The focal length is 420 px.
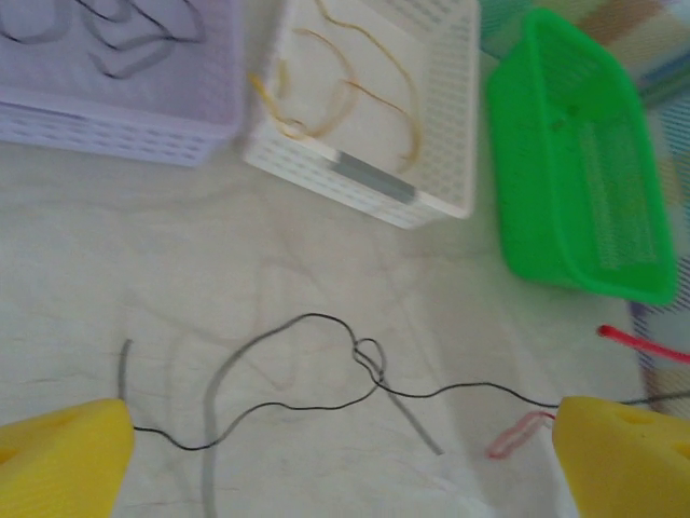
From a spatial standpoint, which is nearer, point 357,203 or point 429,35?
point 357,203

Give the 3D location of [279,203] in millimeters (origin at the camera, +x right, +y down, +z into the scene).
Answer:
(-53, -51, 383)

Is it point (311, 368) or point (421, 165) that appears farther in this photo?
point (421, 165)

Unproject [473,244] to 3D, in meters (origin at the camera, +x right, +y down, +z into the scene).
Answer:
(0.162, -0.019, 0.508)

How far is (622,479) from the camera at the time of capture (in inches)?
2.86

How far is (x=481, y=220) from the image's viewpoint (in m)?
0.53

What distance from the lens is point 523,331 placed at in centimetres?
51.8

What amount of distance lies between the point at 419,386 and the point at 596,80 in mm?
553

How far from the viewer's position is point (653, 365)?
0.70 m

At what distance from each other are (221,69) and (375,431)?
326 mm

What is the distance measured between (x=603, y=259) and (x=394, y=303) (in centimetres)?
38.9

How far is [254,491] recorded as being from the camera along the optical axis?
0.31 m

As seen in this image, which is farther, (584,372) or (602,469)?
(584,372)

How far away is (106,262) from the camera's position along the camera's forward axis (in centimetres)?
29.8

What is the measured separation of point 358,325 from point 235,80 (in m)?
0.23

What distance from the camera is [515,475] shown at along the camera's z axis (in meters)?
0.46

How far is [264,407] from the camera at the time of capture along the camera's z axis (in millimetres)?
333

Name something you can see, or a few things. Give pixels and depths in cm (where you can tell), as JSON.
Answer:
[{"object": "black cable", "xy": [271, 403]}, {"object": "small knot", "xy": [369, 356], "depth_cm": 39.4}]
